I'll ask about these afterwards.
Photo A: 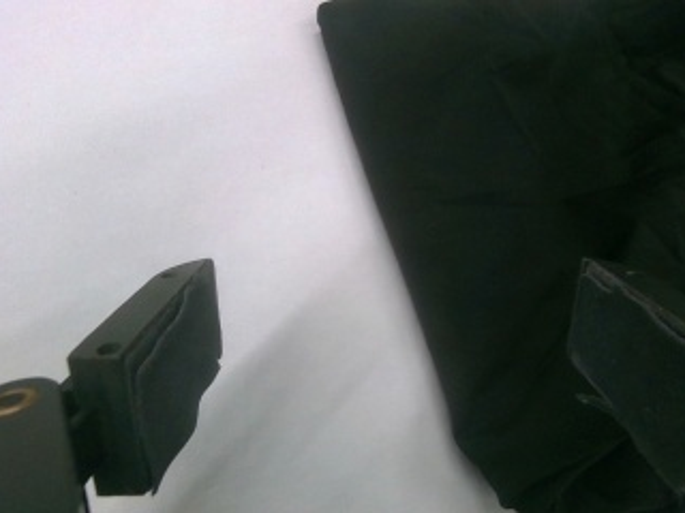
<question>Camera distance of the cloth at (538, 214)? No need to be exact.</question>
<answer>17 cm</answer>
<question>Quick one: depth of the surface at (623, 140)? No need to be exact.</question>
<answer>20 cm</answer>
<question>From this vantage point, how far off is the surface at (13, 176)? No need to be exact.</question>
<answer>15 cm</answer>
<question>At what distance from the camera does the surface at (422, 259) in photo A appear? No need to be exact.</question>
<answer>16 cm</answer>
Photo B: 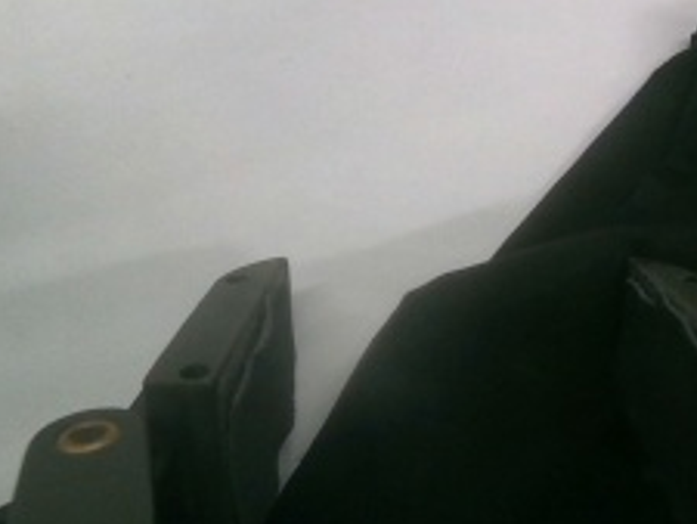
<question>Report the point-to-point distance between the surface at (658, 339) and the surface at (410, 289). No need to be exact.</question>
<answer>4 cm</answer>
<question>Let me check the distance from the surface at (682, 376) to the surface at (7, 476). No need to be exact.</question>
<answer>9 cm</answer>
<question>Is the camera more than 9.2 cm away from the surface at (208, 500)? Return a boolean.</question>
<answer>False</answer>
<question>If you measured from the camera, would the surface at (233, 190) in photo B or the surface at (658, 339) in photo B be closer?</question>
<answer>The surface at (658, 339) in photo B</answer>
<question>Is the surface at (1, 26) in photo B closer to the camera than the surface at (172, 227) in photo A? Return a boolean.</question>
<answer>True</answer>
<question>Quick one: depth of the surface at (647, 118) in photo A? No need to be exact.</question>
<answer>20 cm</answer>
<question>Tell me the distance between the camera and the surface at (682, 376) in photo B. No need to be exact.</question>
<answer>8 cm</answer>
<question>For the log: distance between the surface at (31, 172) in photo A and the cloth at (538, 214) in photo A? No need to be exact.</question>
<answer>18 cm</answer>
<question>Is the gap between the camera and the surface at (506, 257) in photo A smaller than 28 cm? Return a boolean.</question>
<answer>True</answer>
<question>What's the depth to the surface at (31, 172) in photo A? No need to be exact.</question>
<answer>15 cm</answer>
